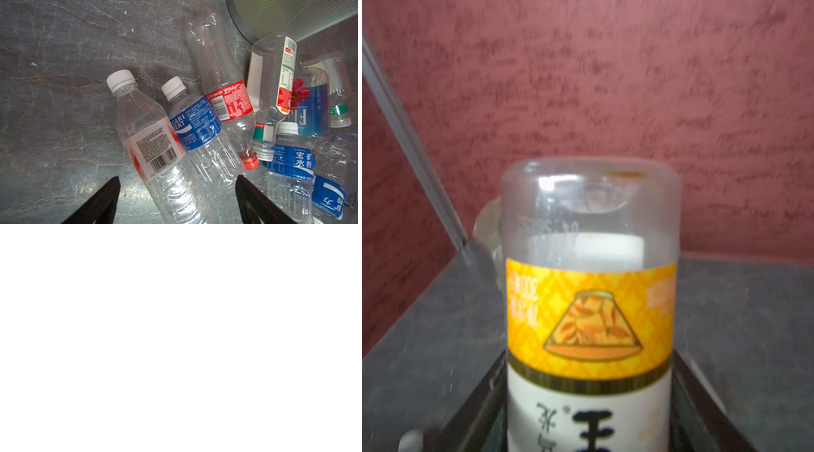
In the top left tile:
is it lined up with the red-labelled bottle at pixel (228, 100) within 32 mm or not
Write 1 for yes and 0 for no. 0
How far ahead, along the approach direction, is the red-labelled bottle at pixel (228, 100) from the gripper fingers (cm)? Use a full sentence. The forward distance from the fingertips along the approach axis to the red-labelled bottle at pixel (228, 100) is 10.5 cm.
